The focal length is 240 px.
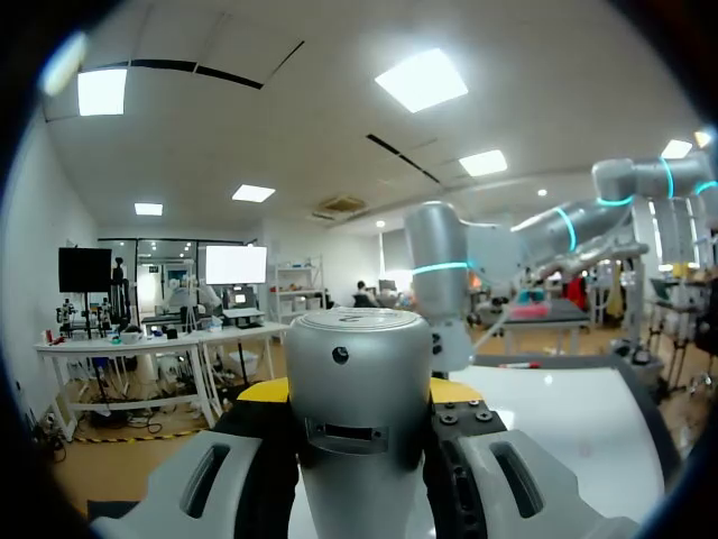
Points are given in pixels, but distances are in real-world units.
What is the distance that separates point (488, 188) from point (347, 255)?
3673 mm

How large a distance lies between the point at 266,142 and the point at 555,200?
5205 millimetres

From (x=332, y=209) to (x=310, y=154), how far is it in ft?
6.67

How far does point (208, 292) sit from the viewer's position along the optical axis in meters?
2.34

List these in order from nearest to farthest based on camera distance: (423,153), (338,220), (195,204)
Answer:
(423,153), (195,204), (338,220)

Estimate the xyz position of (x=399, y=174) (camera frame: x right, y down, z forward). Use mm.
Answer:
(527, -1544, 3289)

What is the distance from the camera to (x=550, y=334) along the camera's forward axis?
2.83 m

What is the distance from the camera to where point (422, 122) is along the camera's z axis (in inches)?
80.01

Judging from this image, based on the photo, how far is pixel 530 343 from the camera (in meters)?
2.67

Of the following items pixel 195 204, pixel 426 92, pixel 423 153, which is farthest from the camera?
pixel 195 204

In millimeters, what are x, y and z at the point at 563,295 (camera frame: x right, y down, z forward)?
(3160, 282, 2789)

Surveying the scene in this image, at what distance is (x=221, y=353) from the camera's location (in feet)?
7.90

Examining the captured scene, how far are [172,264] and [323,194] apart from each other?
12.245 ft

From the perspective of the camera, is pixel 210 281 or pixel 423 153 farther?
pixel 423 153

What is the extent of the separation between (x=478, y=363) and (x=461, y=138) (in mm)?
2587

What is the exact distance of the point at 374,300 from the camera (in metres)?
5.63

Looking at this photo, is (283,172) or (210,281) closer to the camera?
(210,281)

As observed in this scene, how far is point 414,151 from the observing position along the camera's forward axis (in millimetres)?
2603

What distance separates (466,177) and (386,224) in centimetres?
248.3

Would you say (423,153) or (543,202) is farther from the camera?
(543,202)

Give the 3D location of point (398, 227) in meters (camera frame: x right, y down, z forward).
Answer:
(0.833, -1.234, 5.667)

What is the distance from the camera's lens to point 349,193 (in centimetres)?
394.2

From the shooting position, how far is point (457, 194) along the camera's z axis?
382.1cm
